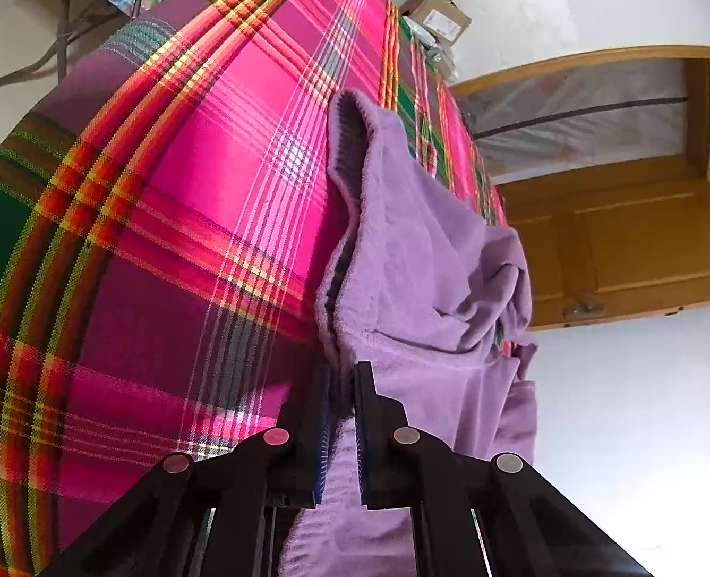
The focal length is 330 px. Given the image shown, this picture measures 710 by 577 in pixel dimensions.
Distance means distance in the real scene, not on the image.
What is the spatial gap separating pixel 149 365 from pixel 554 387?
1612 mm

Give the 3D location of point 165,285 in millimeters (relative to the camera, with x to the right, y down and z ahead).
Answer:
(-62, -1, 94)

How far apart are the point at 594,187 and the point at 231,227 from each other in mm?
2008

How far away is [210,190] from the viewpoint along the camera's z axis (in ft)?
0.366

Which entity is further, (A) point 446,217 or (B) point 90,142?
(A) point 446,217

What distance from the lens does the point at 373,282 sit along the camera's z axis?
0.156 metres

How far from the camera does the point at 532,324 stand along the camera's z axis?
124.5cm

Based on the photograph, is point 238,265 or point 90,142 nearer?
point 90,142

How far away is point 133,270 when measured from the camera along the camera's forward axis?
3.36 inches

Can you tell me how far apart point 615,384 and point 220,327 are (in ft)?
5.329

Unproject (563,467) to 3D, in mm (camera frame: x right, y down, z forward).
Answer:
(909, 778, 1050)

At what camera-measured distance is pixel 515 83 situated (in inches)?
50.64

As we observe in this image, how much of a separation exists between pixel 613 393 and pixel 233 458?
5.300 ft

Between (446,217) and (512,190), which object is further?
(512,190)

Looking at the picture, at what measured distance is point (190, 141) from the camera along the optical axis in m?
0.104

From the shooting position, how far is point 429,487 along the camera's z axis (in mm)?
62

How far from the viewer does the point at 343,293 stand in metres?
0.146

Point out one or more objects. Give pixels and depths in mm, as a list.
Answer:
- plaid cloth [163,241]: 95 mm
